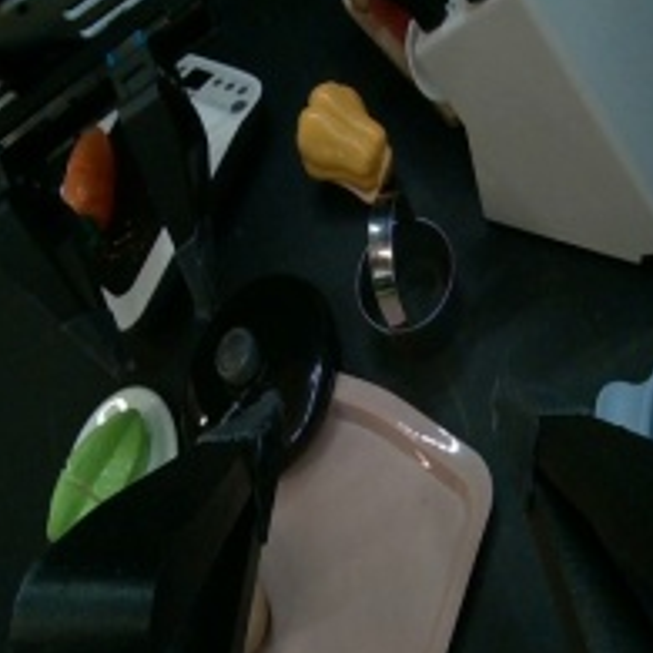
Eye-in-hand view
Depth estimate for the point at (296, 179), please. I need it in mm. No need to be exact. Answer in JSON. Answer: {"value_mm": 397}
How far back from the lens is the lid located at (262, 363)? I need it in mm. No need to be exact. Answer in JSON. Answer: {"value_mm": 332}
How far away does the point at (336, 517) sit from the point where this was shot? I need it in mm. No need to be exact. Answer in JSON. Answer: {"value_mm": 300}
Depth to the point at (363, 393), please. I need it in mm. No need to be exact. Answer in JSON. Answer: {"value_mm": 309}
